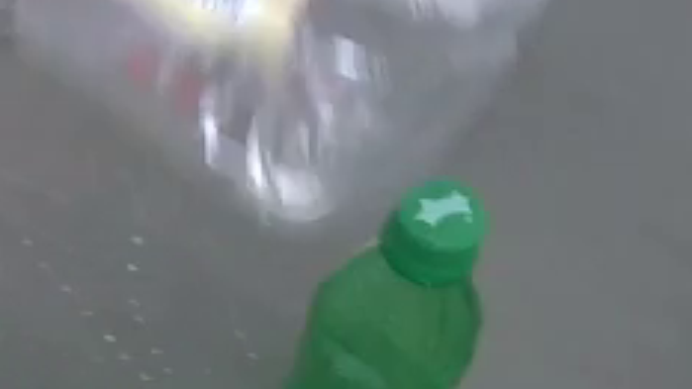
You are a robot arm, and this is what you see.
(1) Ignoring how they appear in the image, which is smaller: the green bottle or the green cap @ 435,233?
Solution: The green cap
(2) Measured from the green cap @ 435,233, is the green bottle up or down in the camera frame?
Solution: Down
